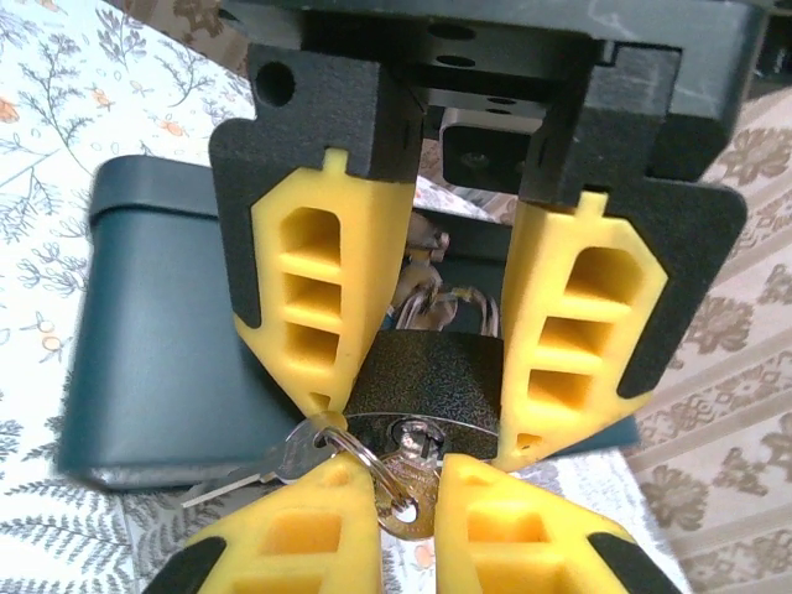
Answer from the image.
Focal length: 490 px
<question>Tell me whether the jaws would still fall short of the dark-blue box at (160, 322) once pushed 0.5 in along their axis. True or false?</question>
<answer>true</answer>
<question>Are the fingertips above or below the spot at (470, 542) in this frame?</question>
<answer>In the frame, the fingertips are above the spot at (470, 542).</answer>
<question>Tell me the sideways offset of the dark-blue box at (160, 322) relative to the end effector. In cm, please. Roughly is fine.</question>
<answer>6 cm to the left to line up with the dark-blue box at (160, 322).</answer>
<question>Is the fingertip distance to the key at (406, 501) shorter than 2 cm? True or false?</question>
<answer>true</answer>
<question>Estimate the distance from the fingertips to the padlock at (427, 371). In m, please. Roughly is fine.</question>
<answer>About 0.02 m from the padlock at (427, 371).</answer>
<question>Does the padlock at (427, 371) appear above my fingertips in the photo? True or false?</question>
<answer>True.</answer>
